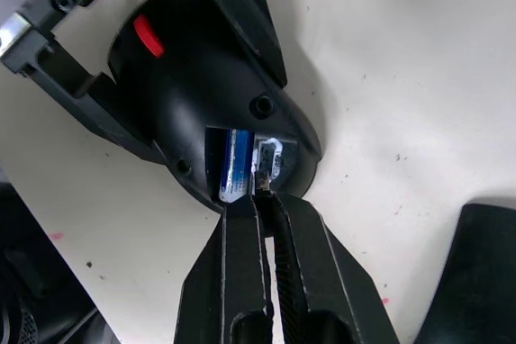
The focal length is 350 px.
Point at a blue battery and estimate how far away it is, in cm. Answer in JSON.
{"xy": [237, 167], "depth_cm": 14.7}
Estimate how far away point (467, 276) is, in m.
0.14
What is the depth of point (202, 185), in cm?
15.1
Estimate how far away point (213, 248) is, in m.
0.07
